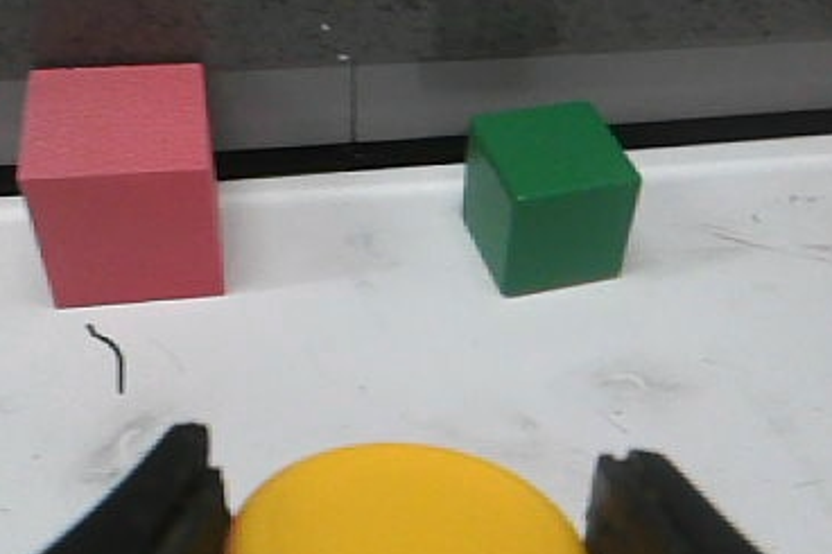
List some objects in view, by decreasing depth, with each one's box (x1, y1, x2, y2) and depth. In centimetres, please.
- green cube: [463, 102, 642, 296]; 38.1 cm
- pink box: [18, 63, 224, 308]; 35.8 cm

